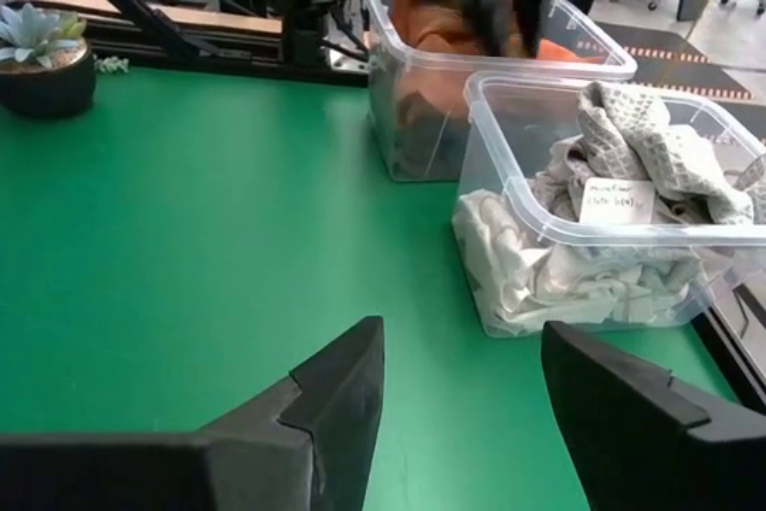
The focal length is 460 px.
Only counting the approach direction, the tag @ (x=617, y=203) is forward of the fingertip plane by 13.9 centimeters.
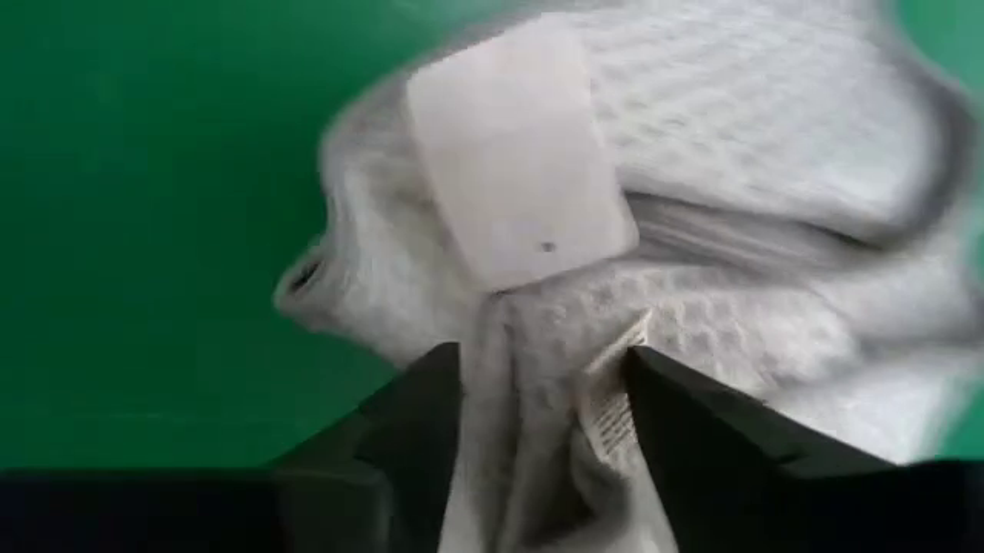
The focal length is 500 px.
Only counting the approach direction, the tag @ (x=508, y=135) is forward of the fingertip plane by 2.4 centimeters.
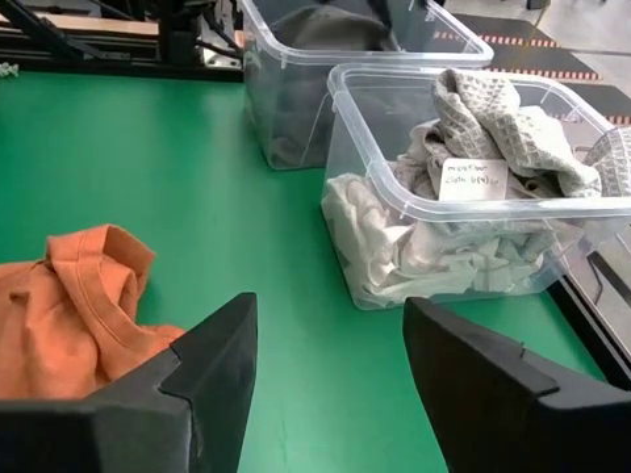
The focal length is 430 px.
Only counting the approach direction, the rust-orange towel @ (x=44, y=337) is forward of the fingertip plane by 10.4 centimeters.
